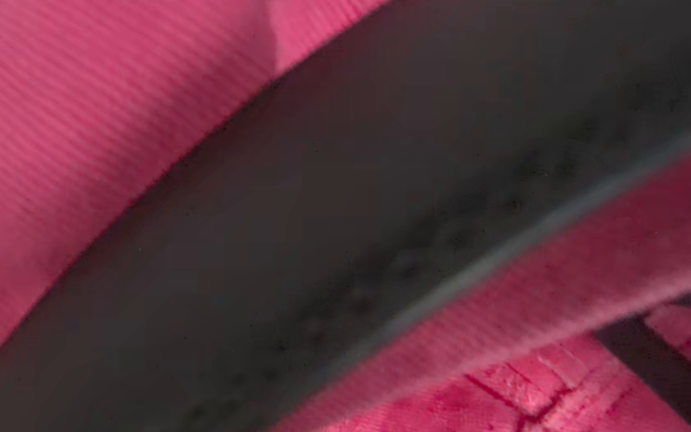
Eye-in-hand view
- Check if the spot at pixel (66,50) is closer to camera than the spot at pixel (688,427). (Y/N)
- Y
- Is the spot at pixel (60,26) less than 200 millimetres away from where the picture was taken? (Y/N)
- Y
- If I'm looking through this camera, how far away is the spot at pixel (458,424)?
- The estimated depth of the spot at pixel (458,424) from the camera is 187 millimetres.
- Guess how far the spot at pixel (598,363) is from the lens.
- The camera's distance to the spot at pixel (598,363) comes out to 187 millimetres.
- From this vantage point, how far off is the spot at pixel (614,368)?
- The picture puts the spot at pixel (614,368) at a depth of 186 millimetres.
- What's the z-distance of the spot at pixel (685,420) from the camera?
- The spot at pixel (685,420) sits 176 millimetres from the camera.
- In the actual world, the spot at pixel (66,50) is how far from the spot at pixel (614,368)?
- distance from the spot at pixel (66,50) to the spot at pixel (614,368) is roughly 169 millimetres
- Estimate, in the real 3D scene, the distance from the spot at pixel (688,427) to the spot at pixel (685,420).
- The Euclidean distance from the spot at pixel (688,427) to the spot at pixel (685,420) measures 8 millimetres.
